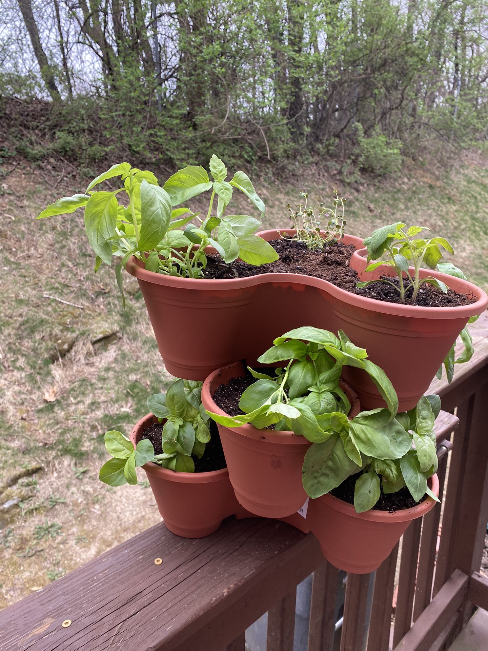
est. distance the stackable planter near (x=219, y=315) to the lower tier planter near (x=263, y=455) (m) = 0.134
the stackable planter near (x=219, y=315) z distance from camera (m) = 0.510
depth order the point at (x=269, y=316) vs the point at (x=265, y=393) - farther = point at (x=269, y=316)
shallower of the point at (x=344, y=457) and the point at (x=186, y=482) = point at (x=344, y=457)
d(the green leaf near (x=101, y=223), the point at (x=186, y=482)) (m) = 0.255
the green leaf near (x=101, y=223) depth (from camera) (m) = 0.469
